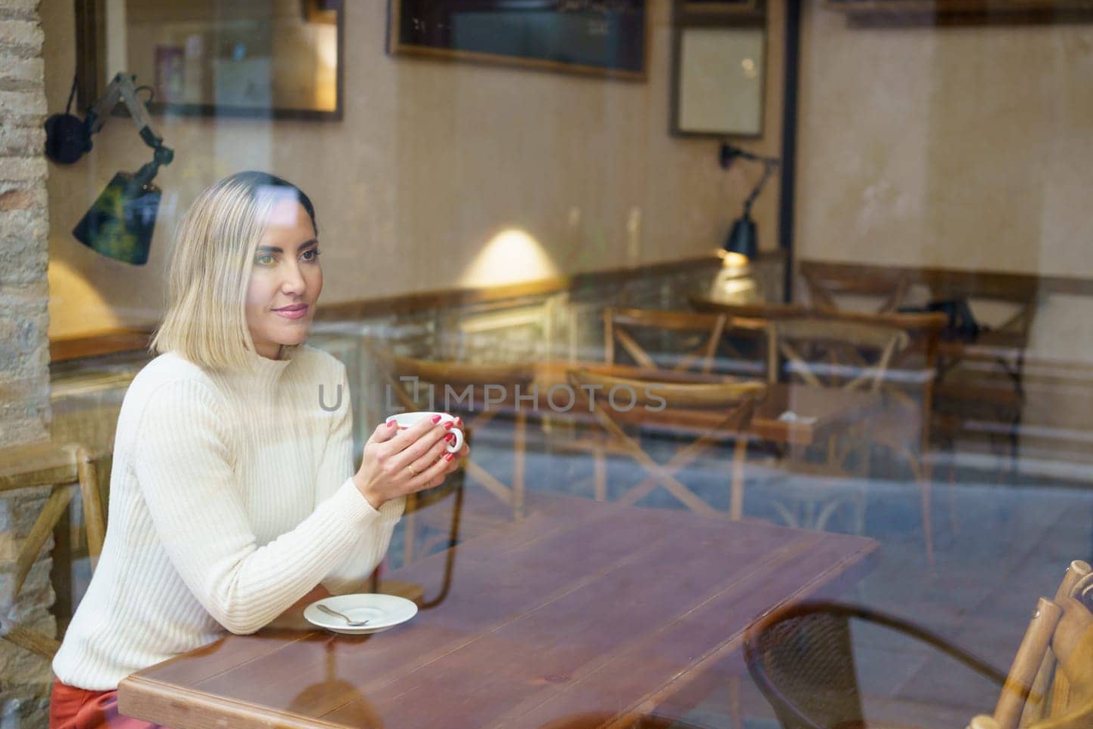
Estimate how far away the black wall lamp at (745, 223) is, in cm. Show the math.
Endpoints: (751, 152), (725, 255)
Actual size ~ 34.0 cm
Size in pixels = sqrt((751 - 725)**2 + (255 - 152)**2) = 106 px
Focal length ~ 1320 px
Depth = focal length * actual size / size in pixels = 1320 * 34.0 / 106 = 423.4 cm
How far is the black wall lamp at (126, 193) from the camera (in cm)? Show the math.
Endpoints: (76, 80), (139, 265)
Actual size ~ 36.8 cm
Size in pixels = sqrt((139 - 76)**2 + (265 - 80)**2) = 195 px
Depth = focal length * actual size / size in pixels = 1320 * 36.8 / 195 = 249.1 cm
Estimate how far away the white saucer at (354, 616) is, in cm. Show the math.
Endpoints: (303, 613), (417, 613)
Actual size ~ 14.0 cm
Size in pixels = 417 - 303 = 114 px
Depth = focal length * actual size / size in pixels = 1320 * 14.0 / 114 = 162.1 cm
